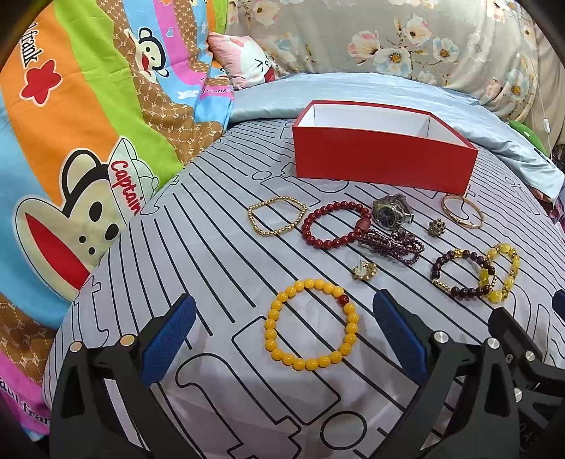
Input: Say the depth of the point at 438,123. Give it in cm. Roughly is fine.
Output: 27 cm
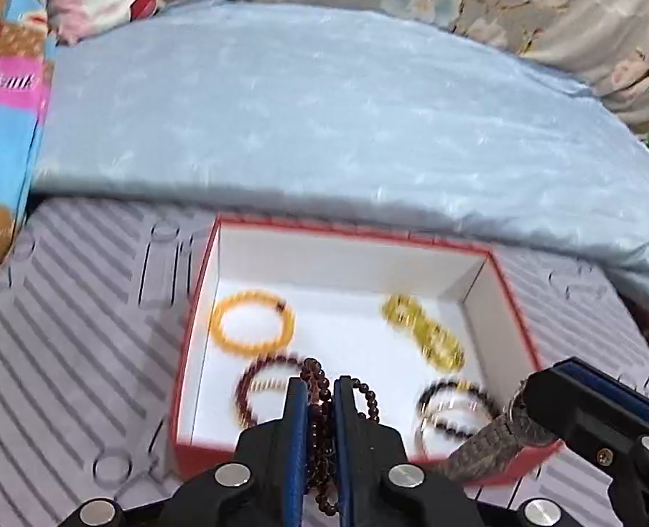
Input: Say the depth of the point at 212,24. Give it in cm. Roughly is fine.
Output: 84 cm
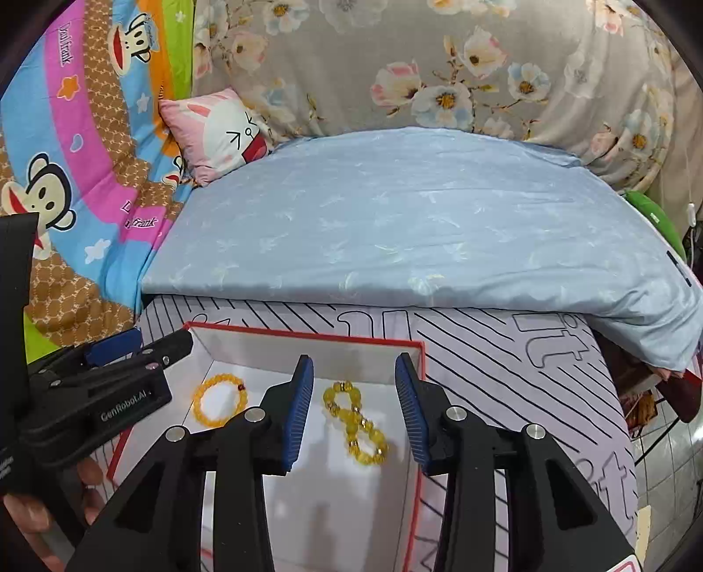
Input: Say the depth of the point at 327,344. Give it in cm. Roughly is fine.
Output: 22 cm
